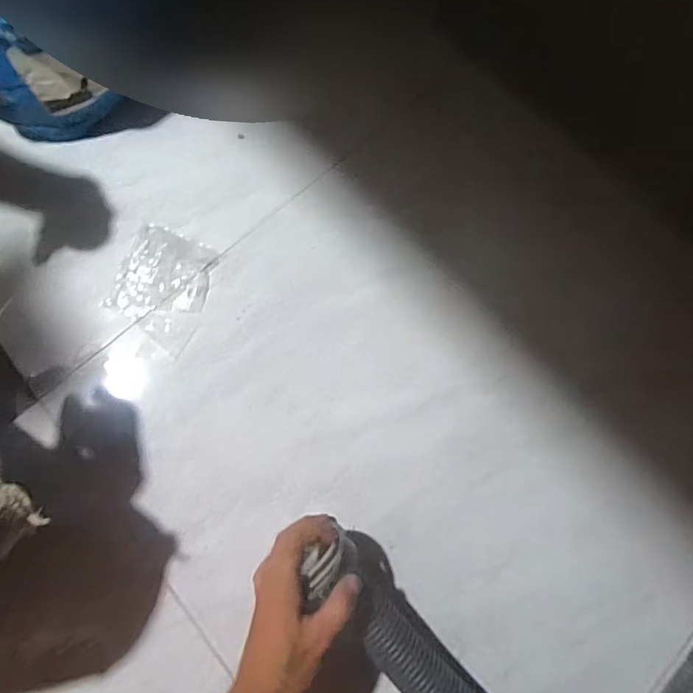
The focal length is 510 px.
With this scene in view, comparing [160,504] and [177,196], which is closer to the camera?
[160,504]

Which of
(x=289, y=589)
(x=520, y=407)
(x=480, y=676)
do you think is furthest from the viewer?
(x=520, y=407)

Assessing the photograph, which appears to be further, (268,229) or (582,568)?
(268,229)

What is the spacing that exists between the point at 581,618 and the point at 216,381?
423mm

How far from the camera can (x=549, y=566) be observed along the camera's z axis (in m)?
0.539

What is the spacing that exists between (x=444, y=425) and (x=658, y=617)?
0.249 meters

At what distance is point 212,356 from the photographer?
569 millimetres

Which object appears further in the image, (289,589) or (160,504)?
(160,504)

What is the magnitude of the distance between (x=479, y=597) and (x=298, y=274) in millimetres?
373

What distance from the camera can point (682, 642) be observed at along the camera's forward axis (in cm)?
50.9

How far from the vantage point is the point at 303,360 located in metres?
0.565

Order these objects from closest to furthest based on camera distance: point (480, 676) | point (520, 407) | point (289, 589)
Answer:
point (289, 589) → point (480, 676) → point (520, 407)

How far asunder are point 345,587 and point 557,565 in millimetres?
226

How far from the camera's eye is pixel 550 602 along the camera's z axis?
53.0cm

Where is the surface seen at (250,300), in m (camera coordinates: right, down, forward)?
(-0.113, -0.057, 0.580)

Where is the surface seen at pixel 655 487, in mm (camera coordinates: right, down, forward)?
(308, 136, 549)

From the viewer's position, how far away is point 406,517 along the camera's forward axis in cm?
54.3

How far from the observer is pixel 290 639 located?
0.430 m

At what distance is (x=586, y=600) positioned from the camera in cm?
52.9

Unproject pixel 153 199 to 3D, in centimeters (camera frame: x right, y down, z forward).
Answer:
(-24.4, -18.7, 61.2)

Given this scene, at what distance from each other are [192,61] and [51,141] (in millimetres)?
211

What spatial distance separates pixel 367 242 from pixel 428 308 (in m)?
0.103

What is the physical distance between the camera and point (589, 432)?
1.874 feet
